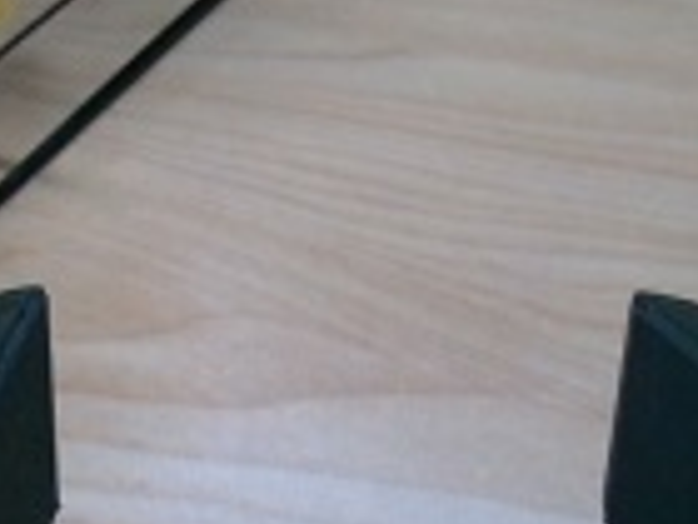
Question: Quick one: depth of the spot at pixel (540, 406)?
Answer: About 19.6cm from the camera.

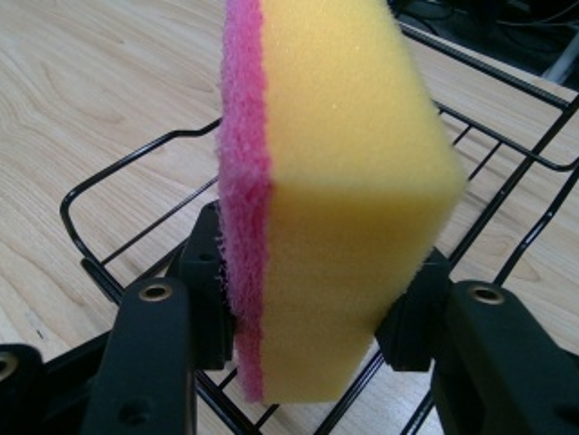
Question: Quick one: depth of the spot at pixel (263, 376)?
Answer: About 9.2cm from the camera.

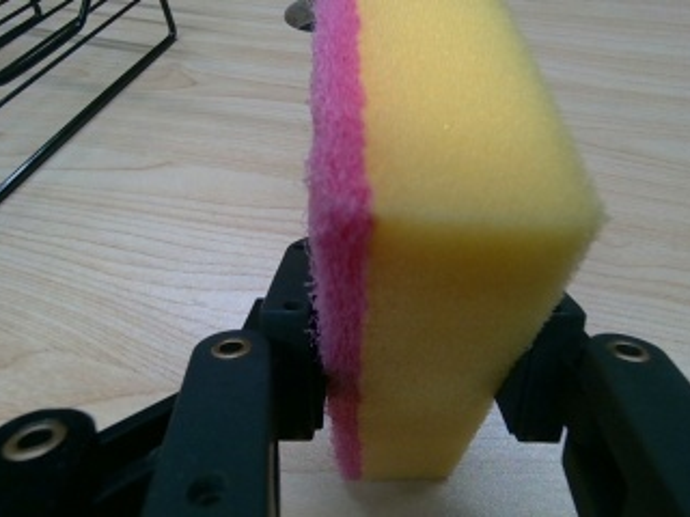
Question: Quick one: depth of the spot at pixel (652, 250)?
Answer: About 17.3cm from the camera.

